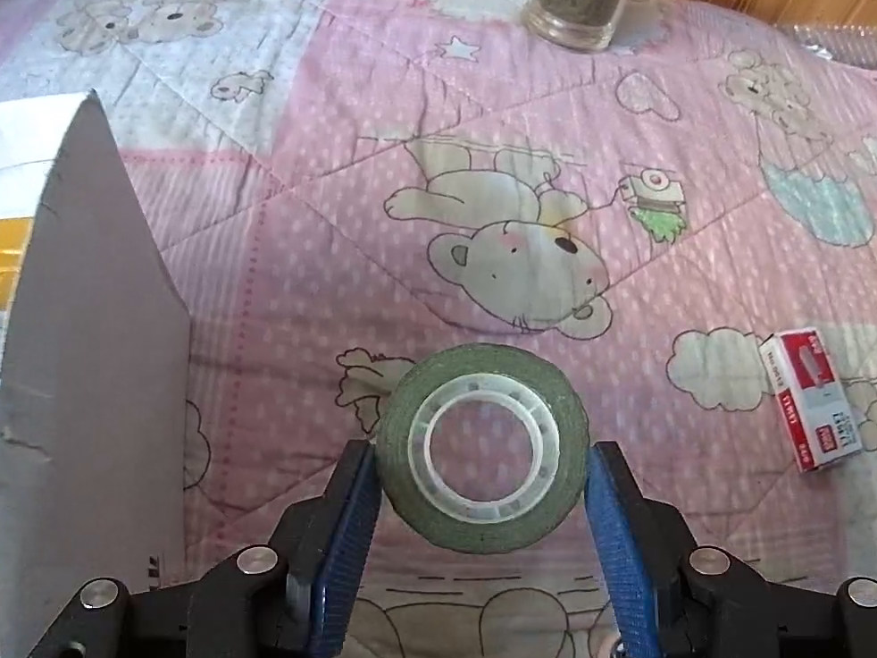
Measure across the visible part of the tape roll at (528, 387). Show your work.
Actual span ≈ 4.8 cm
Opposite edges: (482, 344), (482, 553)
Span in pixels = 553 − 344 = 209 px
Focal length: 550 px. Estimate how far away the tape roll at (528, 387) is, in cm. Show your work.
Distance = focal length × actual span / span in pixels = 550 × 4.8 / 209 = 12.6 cm
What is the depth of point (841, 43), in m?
0.462
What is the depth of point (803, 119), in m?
0.382
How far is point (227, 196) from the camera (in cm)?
23.8
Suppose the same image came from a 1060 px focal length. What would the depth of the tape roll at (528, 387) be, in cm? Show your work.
Distance = focal length × actual span / span in pixels = 1060 × 4.8 / 209 = 24.3 cm
